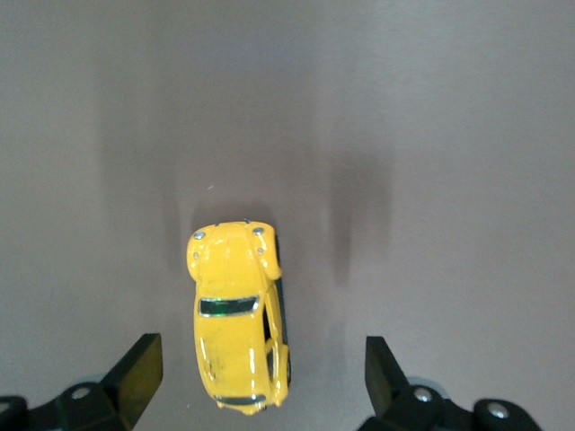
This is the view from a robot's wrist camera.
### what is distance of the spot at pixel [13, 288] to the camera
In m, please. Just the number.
0.205

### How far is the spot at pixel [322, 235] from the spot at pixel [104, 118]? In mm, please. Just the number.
134

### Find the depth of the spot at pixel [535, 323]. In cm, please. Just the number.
18.1

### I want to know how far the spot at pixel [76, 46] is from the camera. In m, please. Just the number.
0.183

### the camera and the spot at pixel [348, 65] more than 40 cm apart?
Nope.

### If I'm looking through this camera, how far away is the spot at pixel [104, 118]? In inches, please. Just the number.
7.4

